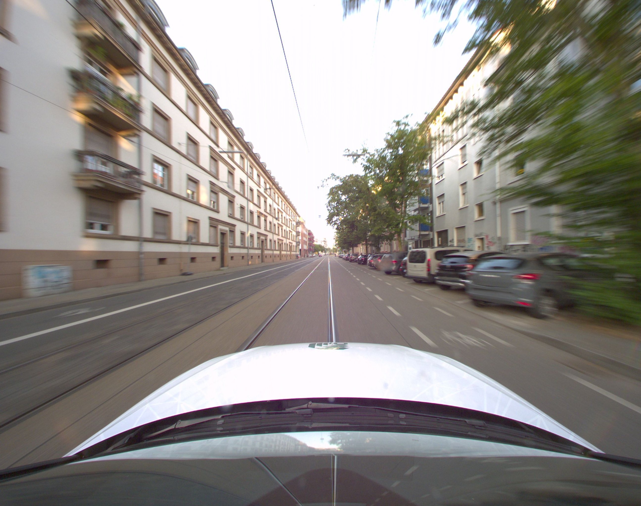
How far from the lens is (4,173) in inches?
307

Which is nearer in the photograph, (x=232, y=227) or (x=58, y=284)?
(x=58, y=284)

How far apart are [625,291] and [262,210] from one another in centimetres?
3820

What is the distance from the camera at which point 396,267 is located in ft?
53.2

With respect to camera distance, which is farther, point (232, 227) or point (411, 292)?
point (232, 227)

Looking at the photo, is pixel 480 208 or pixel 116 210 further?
pixel 480 208

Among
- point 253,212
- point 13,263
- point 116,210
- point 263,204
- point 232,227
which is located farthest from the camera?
point 263,204

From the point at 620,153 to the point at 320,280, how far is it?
11.1 m

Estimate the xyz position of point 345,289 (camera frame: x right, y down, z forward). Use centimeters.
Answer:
(83, 154, 986)

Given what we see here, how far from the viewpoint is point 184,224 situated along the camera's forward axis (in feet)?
57.8

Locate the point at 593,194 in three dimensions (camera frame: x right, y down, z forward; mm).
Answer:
(4712, -991, 4215)

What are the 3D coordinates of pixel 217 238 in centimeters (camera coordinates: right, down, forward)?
(-1020, -123, 2283)

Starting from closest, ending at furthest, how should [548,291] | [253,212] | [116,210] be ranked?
[548,291] → [116,210] → [253,212]

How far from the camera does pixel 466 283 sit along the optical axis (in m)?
6.79

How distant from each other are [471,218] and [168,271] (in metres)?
21.6

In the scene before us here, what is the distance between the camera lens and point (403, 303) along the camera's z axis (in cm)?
734

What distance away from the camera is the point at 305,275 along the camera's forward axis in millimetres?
16472

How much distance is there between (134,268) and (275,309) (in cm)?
1114

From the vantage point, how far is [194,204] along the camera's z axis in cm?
1883

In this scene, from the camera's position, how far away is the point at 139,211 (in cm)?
1341

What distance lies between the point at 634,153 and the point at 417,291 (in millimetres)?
6786

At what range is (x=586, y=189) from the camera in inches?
195

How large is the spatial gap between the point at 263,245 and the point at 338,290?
3164 centimetres
